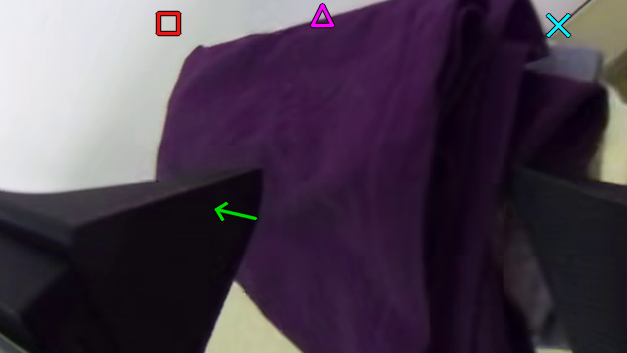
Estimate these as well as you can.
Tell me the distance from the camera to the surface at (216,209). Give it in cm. 8.3 cm
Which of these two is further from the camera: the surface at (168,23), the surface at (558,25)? the surface at (558,25)
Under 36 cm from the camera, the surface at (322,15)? no
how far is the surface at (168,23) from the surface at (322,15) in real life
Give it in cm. 18.9 cm
